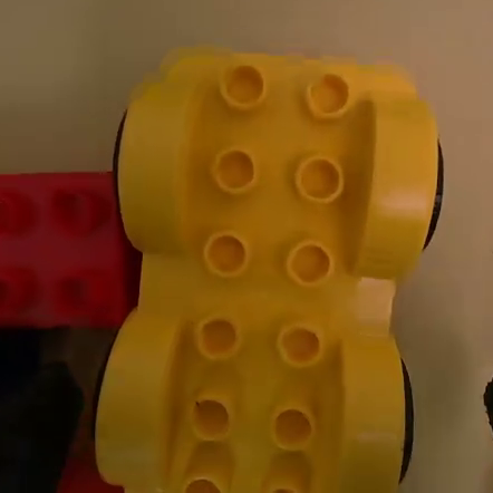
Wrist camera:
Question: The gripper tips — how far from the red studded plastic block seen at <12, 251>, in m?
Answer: That's about 0.062 metres.

